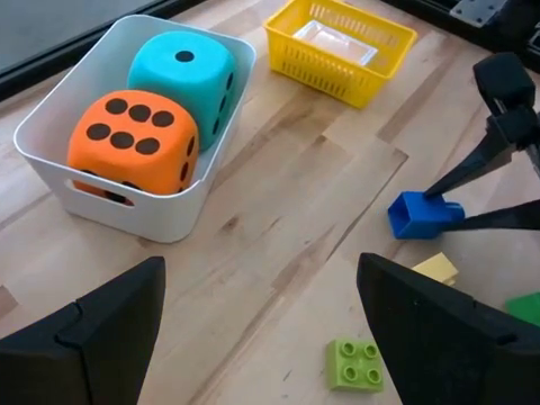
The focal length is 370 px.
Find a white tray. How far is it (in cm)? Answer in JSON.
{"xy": [160, 218], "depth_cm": 27.1}
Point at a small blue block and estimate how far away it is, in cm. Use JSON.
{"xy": [420, 215], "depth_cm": 30.8}
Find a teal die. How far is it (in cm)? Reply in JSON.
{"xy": [185, 63], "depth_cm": 30.9}
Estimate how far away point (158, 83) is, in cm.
30.1
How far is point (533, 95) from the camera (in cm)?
26.9
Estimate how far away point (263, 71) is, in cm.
45.0
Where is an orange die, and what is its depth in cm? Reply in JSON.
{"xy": [134, 138], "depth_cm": 26.1}
